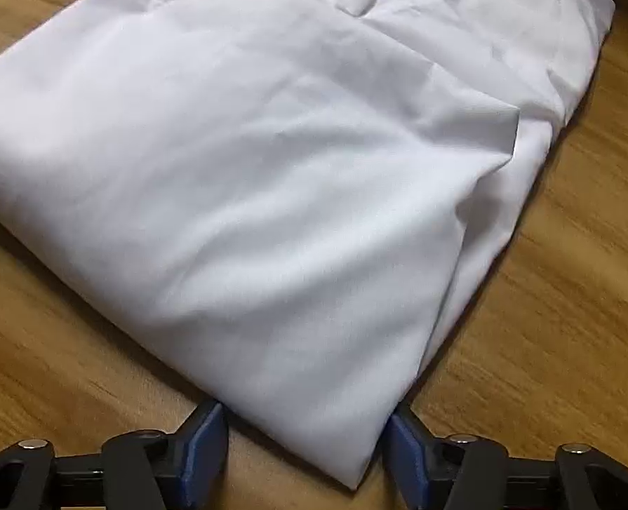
The shirt at (249,154) — depth (mm)? No need to be exact. Return JSON.
=> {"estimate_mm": 167}
What's the range from the camera to pixel (626,309) (mm)? No need to be exact. Return JSON.
=> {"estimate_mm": 202}
Tell me the distance from the camera to pixel (626,72). Report lengths in mm. No need to be exact. Return JSON.
=> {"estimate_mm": 294}
Depth check: which is nearer the camera, pixel (506,227) or pixel (108,128)? Return JSON.
=> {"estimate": "pixel (108,128)"}
Give me the depth of pixel (336,344). Report lengths in mm. No need to be exact. Return JSON.
=> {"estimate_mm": 147}
